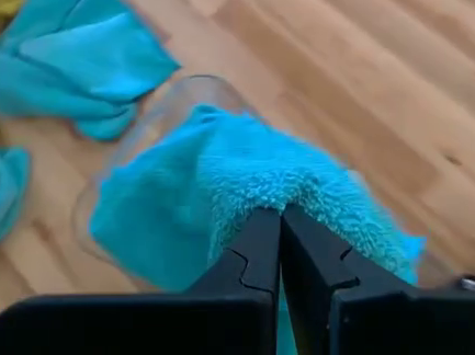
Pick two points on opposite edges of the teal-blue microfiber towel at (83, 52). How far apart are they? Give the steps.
Physical size ≈ 16.8 cm
Opposite edges: (26, 116), (126, 5)
Apparent size = √((126 − 26)² + (116 − 5)²) = 149 px
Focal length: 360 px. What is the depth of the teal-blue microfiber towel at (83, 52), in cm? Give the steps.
Distance = focal length × physical size ÷ apparent size = 360 × 16.8 ÷ 149 = 40.6 cm
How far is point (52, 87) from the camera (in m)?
0.384
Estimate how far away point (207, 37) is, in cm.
39.4
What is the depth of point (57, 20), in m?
0.414
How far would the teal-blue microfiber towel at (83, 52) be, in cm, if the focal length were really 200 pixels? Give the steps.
Distance = focal length × physical size ÷ apparent size = 200 × 16.8 ÷ 149 = 22.6 cm
